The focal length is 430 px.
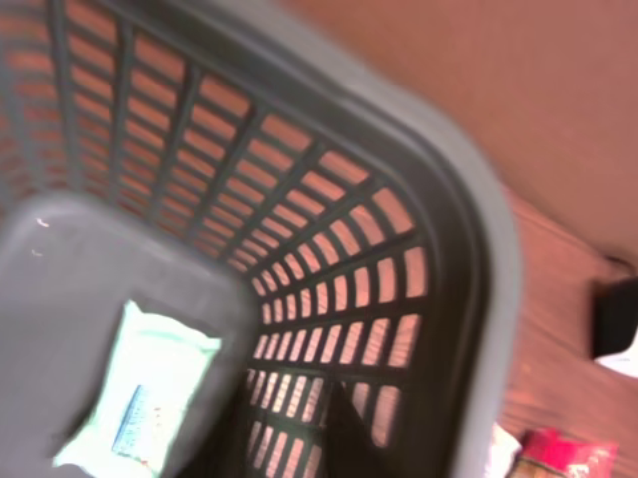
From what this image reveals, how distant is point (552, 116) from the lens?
534mm

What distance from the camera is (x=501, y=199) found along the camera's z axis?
0.640 ft

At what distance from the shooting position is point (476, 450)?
0.164 meters

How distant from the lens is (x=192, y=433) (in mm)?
345

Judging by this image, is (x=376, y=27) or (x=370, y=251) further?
(x=376, y=27)

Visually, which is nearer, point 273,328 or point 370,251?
point 370,251

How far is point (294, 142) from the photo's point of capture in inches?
8.78

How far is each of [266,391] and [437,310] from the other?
0.167 m

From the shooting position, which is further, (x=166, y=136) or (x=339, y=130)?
(x=166, y=136)

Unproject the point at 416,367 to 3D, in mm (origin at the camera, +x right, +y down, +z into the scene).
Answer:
(44, 58, 199)

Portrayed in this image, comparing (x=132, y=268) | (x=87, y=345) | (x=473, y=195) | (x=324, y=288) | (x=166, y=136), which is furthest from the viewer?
(x=132, y=268)

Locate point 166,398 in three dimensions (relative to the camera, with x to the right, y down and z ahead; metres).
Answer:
(-0.125, 0.132, 0.344)

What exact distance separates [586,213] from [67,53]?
2.138 ft

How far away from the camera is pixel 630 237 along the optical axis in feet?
2.073

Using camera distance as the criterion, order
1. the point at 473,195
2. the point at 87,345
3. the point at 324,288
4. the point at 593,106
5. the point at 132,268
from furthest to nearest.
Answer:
the point at 593,106 → the point at 132,268 → the point at 87,345 → the point at 324,288 → the point at 473,195

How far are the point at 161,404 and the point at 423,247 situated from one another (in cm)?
25.4

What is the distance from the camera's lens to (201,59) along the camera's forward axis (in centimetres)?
19.2

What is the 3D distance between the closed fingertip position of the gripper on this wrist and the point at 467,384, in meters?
0.106

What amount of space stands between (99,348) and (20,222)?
0.119m

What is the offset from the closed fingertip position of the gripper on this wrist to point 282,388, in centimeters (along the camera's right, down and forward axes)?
(-1.6, 6.9, 20.2)

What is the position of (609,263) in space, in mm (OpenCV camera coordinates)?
(428, 37, 674)

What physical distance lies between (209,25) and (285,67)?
0.035 m

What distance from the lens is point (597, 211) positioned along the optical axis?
61.9cm

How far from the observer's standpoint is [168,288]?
14.52 inches

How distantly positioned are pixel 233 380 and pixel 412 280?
0.701 ft

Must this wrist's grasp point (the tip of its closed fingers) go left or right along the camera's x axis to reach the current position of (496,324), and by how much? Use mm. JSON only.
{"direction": "right", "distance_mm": 81}

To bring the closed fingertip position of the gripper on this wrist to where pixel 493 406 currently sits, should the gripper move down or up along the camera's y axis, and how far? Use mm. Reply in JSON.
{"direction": "down", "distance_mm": 31}
